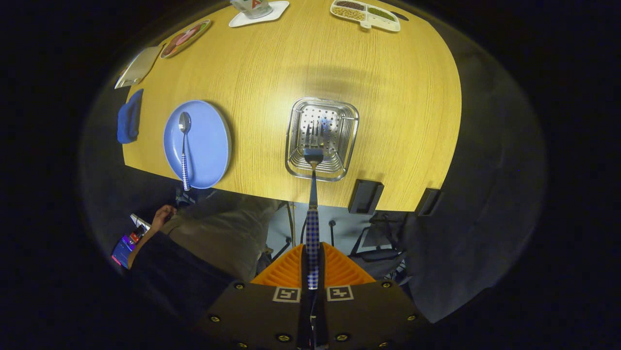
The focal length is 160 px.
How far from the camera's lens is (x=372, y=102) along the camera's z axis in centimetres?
23.5

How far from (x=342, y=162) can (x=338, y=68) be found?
0.663ft

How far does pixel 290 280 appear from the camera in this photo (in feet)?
0.259

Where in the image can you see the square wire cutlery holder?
[339,168]

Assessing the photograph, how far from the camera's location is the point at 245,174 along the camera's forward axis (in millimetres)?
312

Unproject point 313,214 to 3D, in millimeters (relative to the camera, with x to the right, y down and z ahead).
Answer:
(0, 36, 146)

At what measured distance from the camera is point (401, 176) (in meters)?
0.302

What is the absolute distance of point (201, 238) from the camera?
0.951 ft

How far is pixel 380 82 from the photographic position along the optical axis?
0.702 feet

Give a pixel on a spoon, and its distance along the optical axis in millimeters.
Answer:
(184, 150), 272 millimeters

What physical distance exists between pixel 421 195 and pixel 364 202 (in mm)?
154

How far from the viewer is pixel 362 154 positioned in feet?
0.935

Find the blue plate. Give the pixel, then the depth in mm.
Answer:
(213, 146), 275 mm

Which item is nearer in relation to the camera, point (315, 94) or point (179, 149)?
point (315, 94)

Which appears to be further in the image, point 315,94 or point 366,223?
point 366,223

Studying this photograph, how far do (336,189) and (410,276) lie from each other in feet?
2.750

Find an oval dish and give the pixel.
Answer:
(185,38)

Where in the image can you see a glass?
[257,10]

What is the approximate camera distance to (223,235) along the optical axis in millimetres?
348

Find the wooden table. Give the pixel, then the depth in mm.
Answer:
[397, 121], 249 mm

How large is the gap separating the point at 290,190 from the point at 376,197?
0.180 metres

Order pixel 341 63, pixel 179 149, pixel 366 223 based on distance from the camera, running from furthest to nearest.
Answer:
pixel 366 223 > pixel 179 149 > pixel 341 63

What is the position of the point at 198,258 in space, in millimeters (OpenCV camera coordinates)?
(-243, 187, 229)
